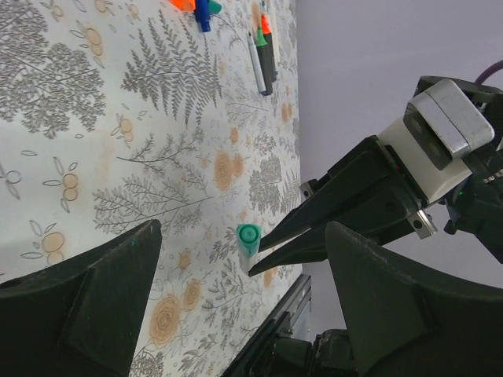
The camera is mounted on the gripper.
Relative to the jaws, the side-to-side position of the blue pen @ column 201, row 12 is 4.4 cm left.
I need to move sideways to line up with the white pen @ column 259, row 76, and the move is 2.1 cm right.
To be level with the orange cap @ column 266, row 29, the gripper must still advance 40.5 cm.
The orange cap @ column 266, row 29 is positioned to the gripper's right.
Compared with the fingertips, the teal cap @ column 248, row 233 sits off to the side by 0.3 cm right.
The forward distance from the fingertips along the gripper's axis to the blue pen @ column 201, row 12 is 25.0 cm.
